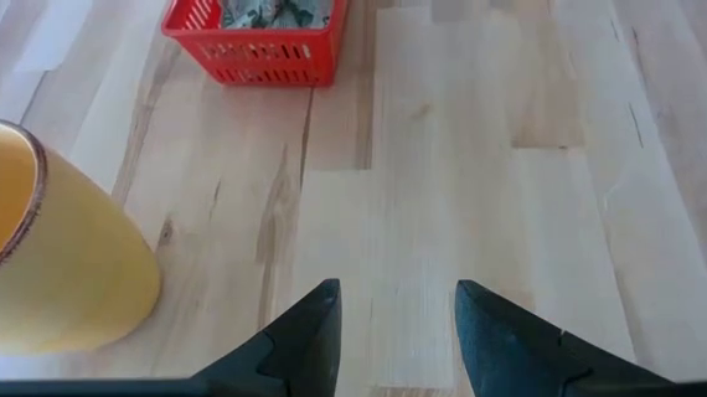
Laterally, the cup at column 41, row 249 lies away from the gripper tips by 5.0 inches left.
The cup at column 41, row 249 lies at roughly 5.6 inches from the camera.
